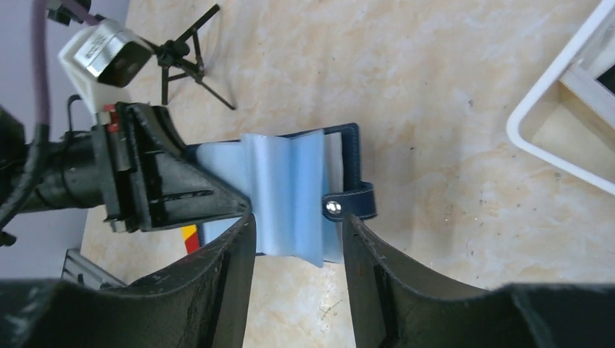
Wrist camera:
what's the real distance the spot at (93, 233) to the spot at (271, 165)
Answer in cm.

about 59.7 centimeters

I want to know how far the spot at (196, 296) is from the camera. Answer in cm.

about 6.4 centimeters

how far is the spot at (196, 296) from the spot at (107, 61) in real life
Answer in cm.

about 22.5 centimeters

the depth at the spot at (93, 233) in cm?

about 64.9 centimeters

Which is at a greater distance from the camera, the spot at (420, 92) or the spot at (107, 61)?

the spot at (420, 92)

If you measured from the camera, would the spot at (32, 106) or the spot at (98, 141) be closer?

the spot at (98, 141)

